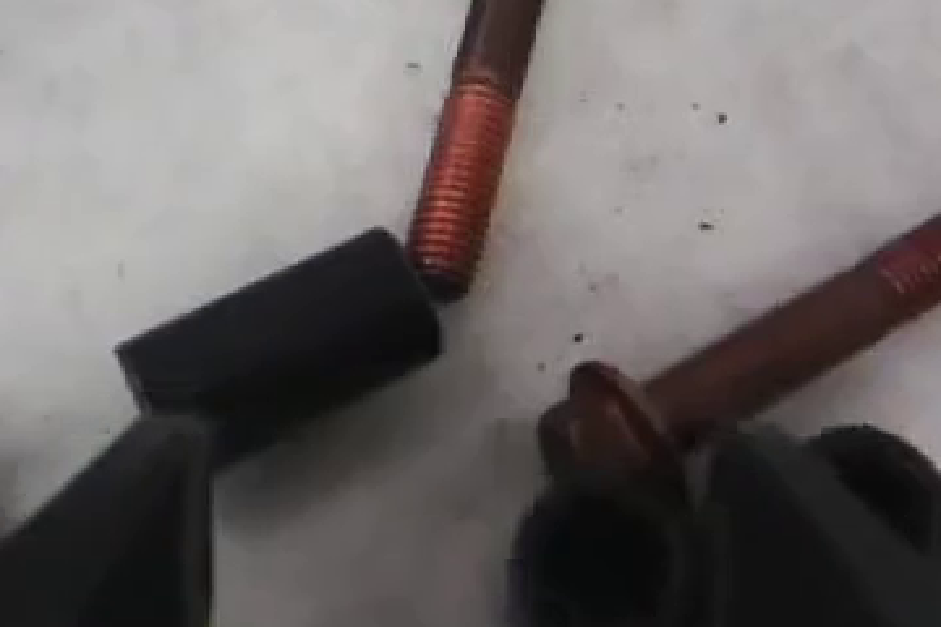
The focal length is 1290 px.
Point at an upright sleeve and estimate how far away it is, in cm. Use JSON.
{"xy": [594, 583], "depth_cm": 13.5}
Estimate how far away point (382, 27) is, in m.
0.181
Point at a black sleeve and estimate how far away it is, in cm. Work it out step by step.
Pixel: (280, 343)
Edge pixels: (251, 285), (316, 416)
Size in pixels = √((316 − 251)² + (416 − 285)²) = 146 px
Real size ≈ 1.7 cm
Depth = focal length × real size / size in pixels = 1290 × 1.7 / 146 = 15.0 cm
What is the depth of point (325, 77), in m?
0.177
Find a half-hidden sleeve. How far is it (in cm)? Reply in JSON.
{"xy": [908, 484], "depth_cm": 13.7}
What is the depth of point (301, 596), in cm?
14.8
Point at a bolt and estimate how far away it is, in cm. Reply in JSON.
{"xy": [513, 30], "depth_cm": 17.3}
